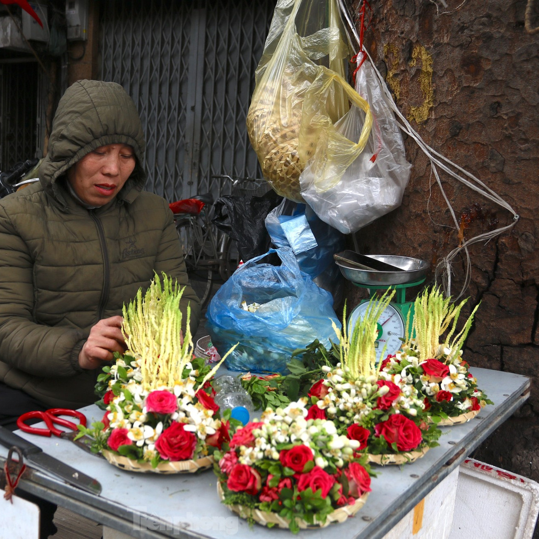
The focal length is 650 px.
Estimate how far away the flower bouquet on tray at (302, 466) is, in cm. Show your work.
Opposite edges: (215, 469), (370, 469)
Real span across the line of sight ≈ 28.5 cm
Apparent span = 370 - 215 = 155 px
Distance = focal length × real span / apparent span = 650 × 28.5 / 155 = 119.5 cm
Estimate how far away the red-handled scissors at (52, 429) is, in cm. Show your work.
Opposite edges: (17, 426), (98, 451)
Real span across the line of sight ≈ 21.4 cm
Apparent span = √((98 - 17)² + (451 - 426)²) = 85 px
Distance = focal length × real span / apparent span = 650 × 21.4 / 85 = 163.6 cm
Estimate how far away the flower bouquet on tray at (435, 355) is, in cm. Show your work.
Opposite edges: (437, 287), (437, 424)
Real span across the line of sight ≈ 37.2 cm
Apparent span = 424 - 287 = 137 px
Distance = focal length × real span / apparent span = 650 × 37.2 / 137 = 176.5 cm
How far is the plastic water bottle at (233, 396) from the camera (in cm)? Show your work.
Opposite edges: (219, 376), (247, 423)
Real span across the line of sight ≈ 14.7 cm
Apparent span = √((247 - 219)² + (423 - 376)²) = 55 px
Distance = focal length × real span / apparent span = 650 × 14.7 / 55 = 173.7 cm
